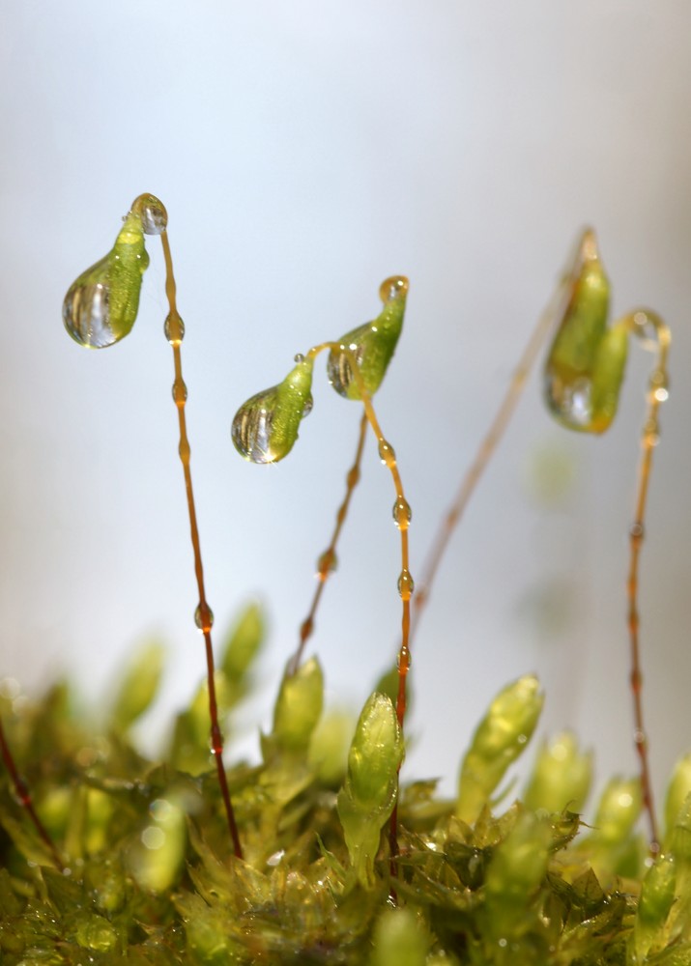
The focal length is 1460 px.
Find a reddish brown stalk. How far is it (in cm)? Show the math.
Location: (194, 534)
Edge pixels: (165, 230), (238, 858)
Size in pixels = √((238 - 165)² + (858 - 230)²) = 632 px
Real size ≈ 1.2 cm
Distance from the camera = focal length · real size / size in pixels = 1460 · 1.2 / 632 = 2.8 cm
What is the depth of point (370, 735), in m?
0.03
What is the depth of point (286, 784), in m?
0.03
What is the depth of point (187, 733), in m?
0.03
